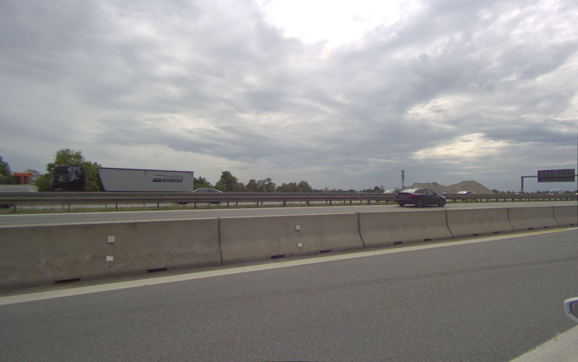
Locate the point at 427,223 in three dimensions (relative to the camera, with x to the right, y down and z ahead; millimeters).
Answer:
(4029, 1123, 8727)

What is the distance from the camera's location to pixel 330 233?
22.7ft

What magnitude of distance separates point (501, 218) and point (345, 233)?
7.15 m

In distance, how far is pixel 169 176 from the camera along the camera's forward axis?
3369 centimetres

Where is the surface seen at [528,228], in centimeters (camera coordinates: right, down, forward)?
(863, 157, 1077)

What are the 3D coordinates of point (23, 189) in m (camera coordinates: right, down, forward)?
(-13.95, 0.32, 15.46)

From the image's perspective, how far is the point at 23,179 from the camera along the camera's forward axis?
57.3 feet

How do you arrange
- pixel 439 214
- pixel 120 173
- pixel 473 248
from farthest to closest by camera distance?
1. pixel 120 173
2. pixel 439 214
3. pixel 473 248

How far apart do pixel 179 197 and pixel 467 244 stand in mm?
14290

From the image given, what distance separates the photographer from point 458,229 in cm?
922

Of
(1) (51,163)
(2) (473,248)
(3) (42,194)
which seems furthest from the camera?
(1) (51,163)

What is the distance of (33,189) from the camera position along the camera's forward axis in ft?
51.6

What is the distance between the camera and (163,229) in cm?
521

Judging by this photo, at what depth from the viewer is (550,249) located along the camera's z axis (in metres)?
7.23

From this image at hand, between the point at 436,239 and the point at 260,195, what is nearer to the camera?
the point at 436,239

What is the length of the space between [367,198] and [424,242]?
17.1 meters

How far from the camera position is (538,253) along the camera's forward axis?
21.9 ft

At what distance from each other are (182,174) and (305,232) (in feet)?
101

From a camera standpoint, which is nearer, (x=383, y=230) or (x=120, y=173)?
(x=383, y=230)

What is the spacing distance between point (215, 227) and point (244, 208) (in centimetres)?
1077

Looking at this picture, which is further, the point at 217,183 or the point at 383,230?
the point at 217,183

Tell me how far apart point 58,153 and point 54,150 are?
71cm

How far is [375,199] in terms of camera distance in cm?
2147
